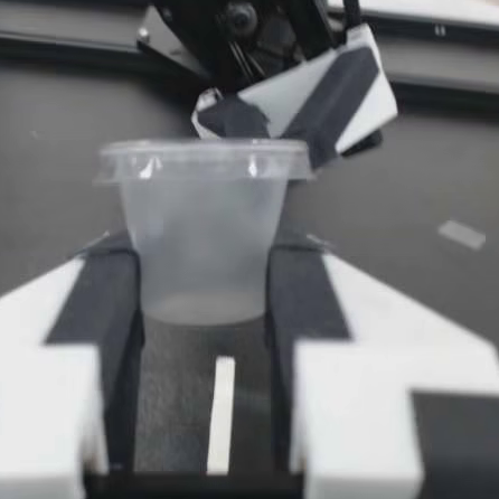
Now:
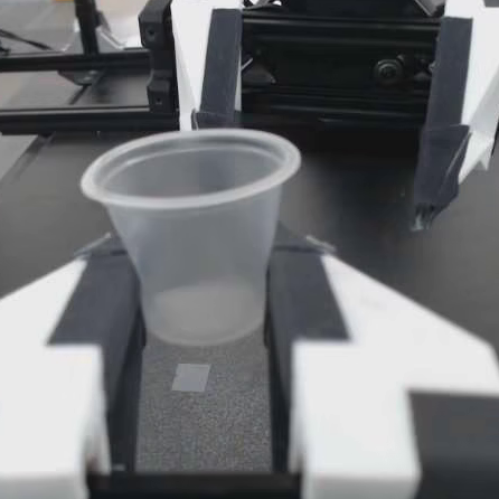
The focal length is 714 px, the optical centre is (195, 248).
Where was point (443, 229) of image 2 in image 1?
[302, 195]
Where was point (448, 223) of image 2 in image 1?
[307, 188]
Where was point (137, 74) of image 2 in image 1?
out of view
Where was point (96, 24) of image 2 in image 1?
out of view
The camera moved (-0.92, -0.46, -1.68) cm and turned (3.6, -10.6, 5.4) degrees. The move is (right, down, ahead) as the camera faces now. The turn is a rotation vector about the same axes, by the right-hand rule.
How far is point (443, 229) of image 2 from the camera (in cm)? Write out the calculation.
Match in image 1: (302, 195)
Lens distortion: small
Corrected for the turn = (302, 195) rotated by (-3.6, 10.6, -5.4) degrees = (438, 222)
Disparity in y = 222 - 229 = -7 px, too small to triangulate
Depth ≈ 49.1 cm
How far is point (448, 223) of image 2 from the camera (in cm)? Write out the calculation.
Match in image 1: (307, 188)
Lens distortion: small
Corrected for the turn = (307, 188) rotated by (-3.6, 10.6, -5.4) degrees = (443, 214)
Disparity in y = 214 - 223 = -9 px, too small to triangulate
Depth ≈ 49.8 cm
